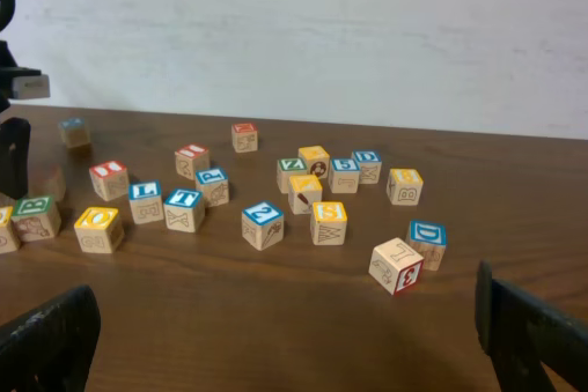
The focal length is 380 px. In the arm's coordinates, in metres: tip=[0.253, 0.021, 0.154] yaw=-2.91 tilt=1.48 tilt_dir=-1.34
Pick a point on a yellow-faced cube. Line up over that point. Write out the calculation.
Yellow-faced cube: at (405, 183)
Where the gripper would land: below the image
Error right in the image ≈ 0.129 m
Error up in the image ≈ 0.288 m
Image right, in the arm's axes = (cos(yaw), sin(yaw)) = (cos(-2.91), sin(-2.91)) = (-0.973, -0.230)
Image up, in the arm's axes = (-sin(yaw), cos(yaw)) = (0.230, -0.973)
Move = error right × image right + error up × image up = 0.129 × (-0.973, -0.230) + 0.288 × (0.230, -0.973) = (-0.059, -0.310) m
Goal = tip + move = (0.253, 0.021) + (-0.059, -0.310) = (0.194, -0.289) m
Length of the move = √((-0.059)² + (-0.310)²) = 0.316 m
Lined up already (within 0.02 m)? 0.316 ≥ 0.02, so no
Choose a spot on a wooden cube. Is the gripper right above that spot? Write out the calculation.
Wooden cube: at (395, 270)
Where the gripper would land: below the image
Error right in the image ≈ 0.089 m
Error up in the image ≈ 0.163 m
Image right, in the arm's axes = (cos(yaw), sin(yaw)) = (cos(-2.91), sin(-2.91)) = (-0.973, -0.230)
Image up, in the arm's axes = (-sin(yaw), cos(yaw)) = (0.230, -0.973)
Move = error right × image right + error up × image up = 0.089 × (-0.973, -0.230) + 0.163 × (0.230, -0.973) = (-0.049, -0.179) m
Goal = tip + move = (0.253, 0.021) + (-0.049, -0.179) = (0.204, -0.158) m
Length of the move = √((-0.049)² + (-0.179)²) = 0.186 m
Lined up (within 0.02 m)? 0.186 ≥ 0.02, so no
